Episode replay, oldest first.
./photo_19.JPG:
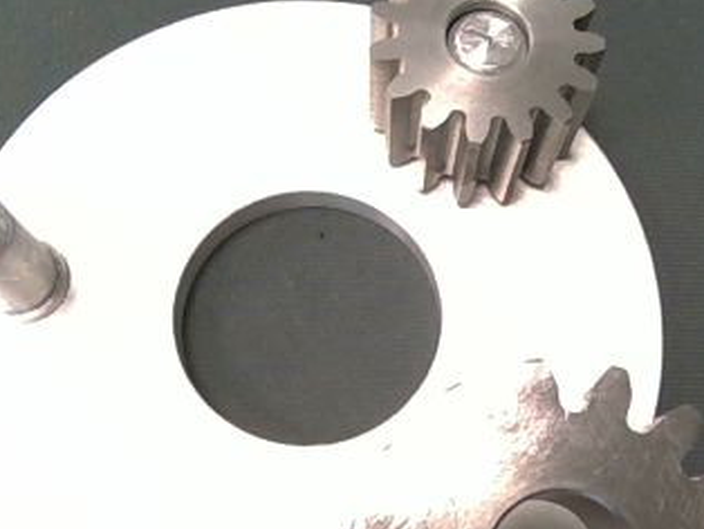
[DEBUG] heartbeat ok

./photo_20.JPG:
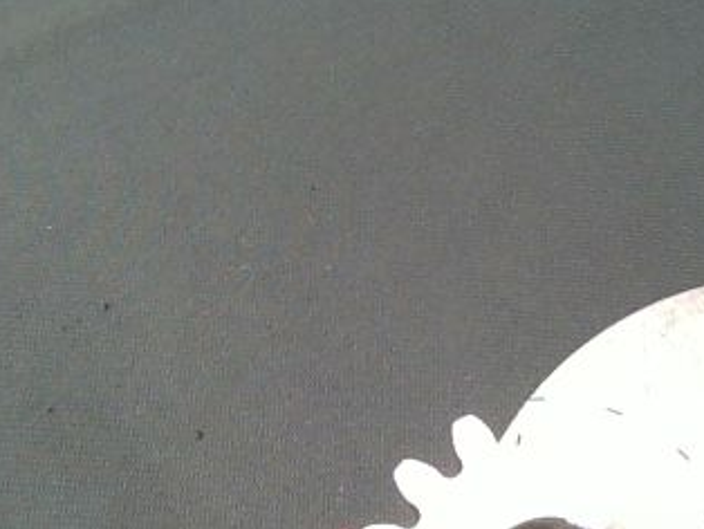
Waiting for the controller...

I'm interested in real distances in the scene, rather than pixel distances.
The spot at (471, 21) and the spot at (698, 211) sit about 0.066 m from each other.
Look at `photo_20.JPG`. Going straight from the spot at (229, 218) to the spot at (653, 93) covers 0.093 m.
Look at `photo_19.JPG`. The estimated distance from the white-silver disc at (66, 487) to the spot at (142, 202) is 0.054 m.
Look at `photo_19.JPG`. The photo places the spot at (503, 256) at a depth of 0.164 m.
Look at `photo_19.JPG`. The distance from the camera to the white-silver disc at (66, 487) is 0.156 m.
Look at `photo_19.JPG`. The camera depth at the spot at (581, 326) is 0.160 m.
